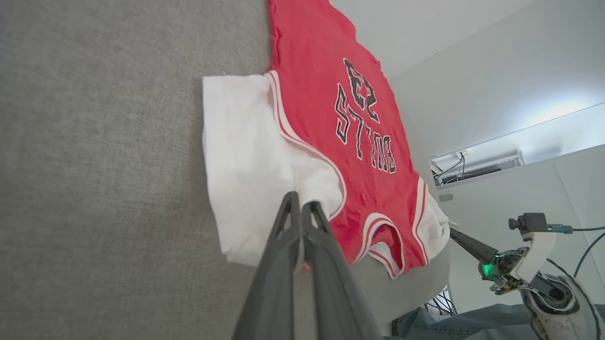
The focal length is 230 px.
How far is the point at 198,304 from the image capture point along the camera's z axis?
138 mm

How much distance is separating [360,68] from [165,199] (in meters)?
0.32

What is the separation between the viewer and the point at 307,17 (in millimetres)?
268

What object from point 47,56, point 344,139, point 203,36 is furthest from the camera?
point 344,139

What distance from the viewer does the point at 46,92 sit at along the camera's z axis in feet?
0.34

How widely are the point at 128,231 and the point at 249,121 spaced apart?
3.61 inches

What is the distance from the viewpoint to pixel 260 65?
200 millimetres

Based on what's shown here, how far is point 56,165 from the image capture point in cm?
10.3

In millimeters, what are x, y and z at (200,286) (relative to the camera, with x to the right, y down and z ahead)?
(-61, 74, 139)

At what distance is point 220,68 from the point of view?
170 mm

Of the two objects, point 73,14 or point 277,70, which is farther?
point 277,70

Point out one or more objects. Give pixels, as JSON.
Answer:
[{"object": "pale wall", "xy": [496, 71]}]

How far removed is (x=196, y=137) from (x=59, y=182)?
0.223ft

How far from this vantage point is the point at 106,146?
116mm

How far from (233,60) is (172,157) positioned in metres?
0.09

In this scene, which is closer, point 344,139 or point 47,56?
point 47,56

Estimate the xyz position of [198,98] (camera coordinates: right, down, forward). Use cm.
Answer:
(-6.7, -4.3, 15.3)

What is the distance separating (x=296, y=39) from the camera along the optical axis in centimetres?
23.4
